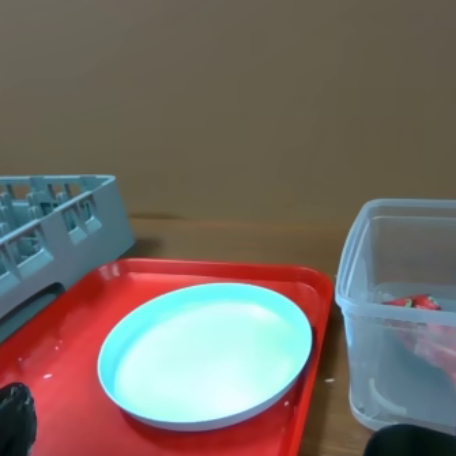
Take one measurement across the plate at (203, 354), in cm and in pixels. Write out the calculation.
True span ~ 17.9 cm
Edge pixels: (101, 383), (310, 331)
Apparent span = sqrt((310 - 101)**2 + (383 - 331)**2) = 215 px
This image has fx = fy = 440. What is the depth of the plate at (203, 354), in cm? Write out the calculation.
Depth = focal length * true span / apparent span = 440 * 17.9 / 215 = 36.6 cm
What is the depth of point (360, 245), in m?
0.34
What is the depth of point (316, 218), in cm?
63.3
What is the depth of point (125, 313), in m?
0.47
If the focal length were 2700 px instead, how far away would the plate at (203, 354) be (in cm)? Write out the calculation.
Depth = focal length * true span / apparent span = 2700 * 17.9 / 215 = 224.8 cm
